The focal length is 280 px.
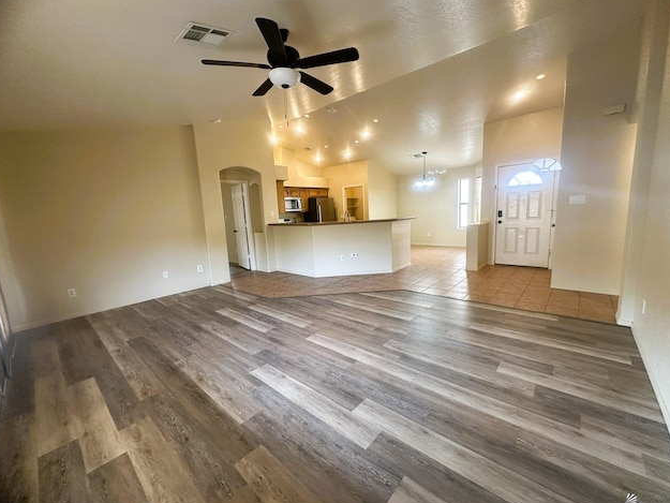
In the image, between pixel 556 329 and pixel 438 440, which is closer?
pixel 438 440

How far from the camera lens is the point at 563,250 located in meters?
4.04

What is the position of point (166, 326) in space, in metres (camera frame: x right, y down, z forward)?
(-2.14, 0.95, 3.50)

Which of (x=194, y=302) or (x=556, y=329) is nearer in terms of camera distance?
(x=556, y=329)

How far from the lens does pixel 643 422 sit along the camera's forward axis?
66.3 inches

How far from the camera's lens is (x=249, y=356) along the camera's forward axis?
8.72 ft

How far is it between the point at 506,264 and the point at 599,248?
2.14 meters

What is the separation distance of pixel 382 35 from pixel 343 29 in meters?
0.41

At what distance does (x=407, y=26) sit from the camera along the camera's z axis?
8.49 ft

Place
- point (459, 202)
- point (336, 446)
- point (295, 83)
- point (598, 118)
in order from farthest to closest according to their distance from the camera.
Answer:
1. point (459, 202)
2. point (598, 118)
3. point (295, 83)
4. point (336, 446)

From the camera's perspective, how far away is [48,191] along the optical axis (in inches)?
150

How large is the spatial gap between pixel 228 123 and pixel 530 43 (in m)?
4.85

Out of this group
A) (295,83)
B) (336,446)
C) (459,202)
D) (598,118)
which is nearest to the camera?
(336,446)

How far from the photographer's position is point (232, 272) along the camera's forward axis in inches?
255

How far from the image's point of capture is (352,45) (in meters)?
2.85

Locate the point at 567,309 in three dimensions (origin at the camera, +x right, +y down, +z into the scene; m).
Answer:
(2.82, 0.70, 3.38)

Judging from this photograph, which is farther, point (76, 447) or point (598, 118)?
point (598, 118)

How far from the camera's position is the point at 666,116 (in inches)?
87.3

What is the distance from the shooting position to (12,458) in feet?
5.37

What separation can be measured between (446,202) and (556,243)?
5301mm

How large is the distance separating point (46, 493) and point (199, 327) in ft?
6.66

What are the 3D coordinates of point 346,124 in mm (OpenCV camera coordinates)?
(267, -2912, 6395)

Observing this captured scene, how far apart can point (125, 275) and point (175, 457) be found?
3889 mm
